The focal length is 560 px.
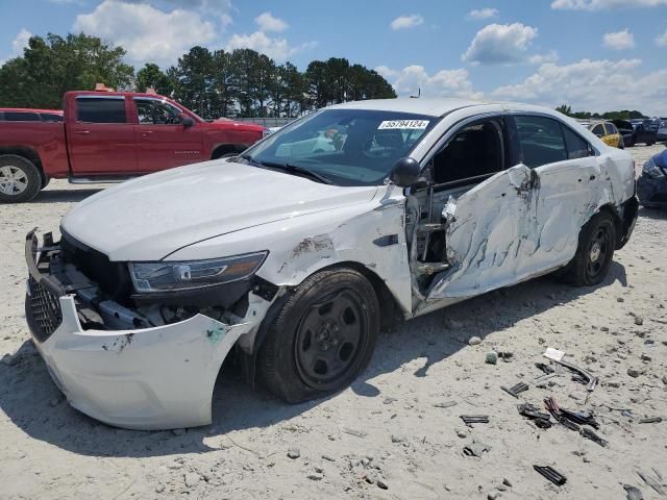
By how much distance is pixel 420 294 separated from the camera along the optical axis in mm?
3631

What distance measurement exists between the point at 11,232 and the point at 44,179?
318 cm

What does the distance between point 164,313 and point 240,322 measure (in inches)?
14.8

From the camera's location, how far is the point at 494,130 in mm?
4242

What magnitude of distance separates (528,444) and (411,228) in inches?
55.2

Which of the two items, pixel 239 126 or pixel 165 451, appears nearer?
pixel 165 451

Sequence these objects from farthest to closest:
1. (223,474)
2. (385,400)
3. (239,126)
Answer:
(239,126)
(385,400)
(223,474)

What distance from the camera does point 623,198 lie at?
536 cm

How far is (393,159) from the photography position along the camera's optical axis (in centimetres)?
364

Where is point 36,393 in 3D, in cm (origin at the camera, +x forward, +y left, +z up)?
(323, 170, -82)

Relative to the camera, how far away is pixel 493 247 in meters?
4.05

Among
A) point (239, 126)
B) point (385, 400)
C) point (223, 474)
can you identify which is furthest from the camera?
point (239, 126)

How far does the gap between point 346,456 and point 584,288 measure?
11.5 ft

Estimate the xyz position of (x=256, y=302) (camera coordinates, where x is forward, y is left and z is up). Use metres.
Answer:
(2.83, 0.38, -0.26)

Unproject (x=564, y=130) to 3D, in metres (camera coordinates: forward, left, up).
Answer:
(4.89, -2.00, 1.03)

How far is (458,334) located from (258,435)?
189 cm

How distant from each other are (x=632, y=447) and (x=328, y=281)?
5.91ft

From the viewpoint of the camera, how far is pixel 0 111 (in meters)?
10.4

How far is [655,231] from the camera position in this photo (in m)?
7.85

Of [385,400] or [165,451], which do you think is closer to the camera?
[165,451]

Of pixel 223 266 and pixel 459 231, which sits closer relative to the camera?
pixel 223 266

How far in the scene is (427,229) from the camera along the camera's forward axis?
12.0ft

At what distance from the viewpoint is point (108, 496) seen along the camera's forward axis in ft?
7.98
